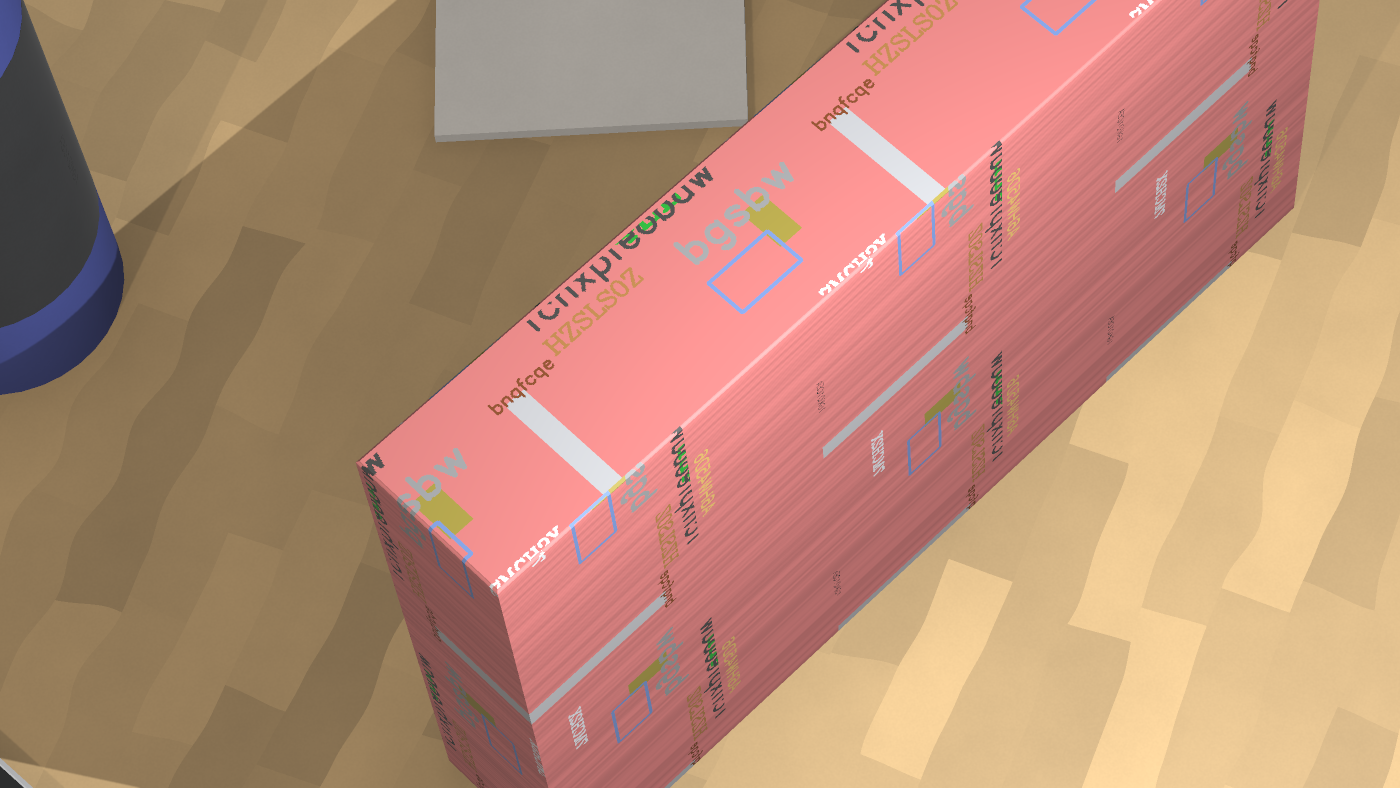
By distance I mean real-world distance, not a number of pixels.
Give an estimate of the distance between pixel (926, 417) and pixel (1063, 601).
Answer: 94 mm.
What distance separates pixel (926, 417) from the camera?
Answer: 1135 mm.
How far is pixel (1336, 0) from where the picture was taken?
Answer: 1289 mm.
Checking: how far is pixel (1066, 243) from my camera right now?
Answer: 1127 mm.
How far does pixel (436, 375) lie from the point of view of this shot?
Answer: 1247 mm.
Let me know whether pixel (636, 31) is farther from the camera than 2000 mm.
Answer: No.
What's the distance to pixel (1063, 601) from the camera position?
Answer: 1196 mm.
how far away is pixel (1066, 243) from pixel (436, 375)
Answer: 222 mm.
